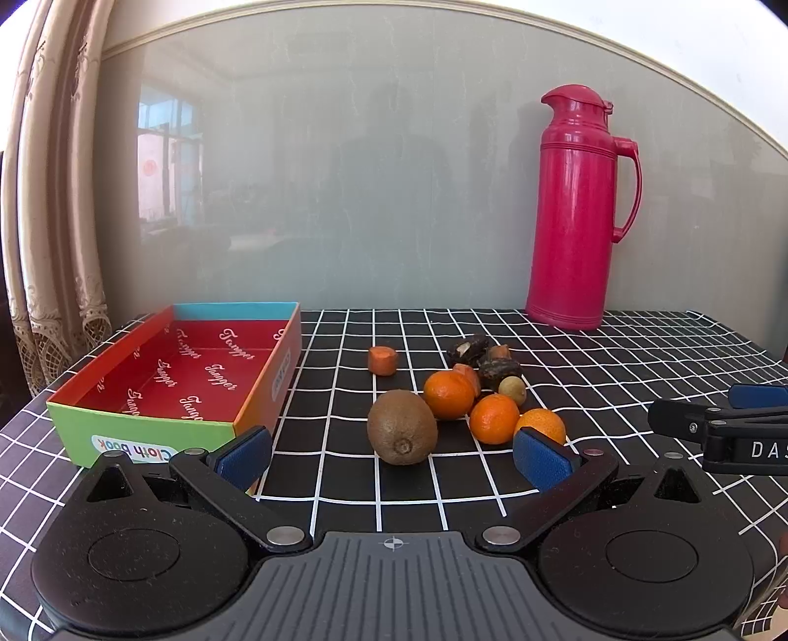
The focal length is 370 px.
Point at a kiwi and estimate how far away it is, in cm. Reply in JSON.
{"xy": [402, 427], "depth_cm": 22.9}
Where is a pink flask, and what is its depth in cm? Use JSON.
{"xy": [574, 207], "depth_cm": 46.6}
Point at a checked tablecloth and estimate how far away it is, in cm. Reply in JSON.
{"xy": [616, 375], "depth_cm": 37.7}
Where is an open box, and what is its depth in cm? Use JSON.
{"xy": [163, 424], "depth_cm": 18.0}
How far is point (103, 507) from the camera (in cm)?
5.5
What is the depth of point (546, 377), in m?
0.375
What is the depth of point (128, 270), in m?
0.554
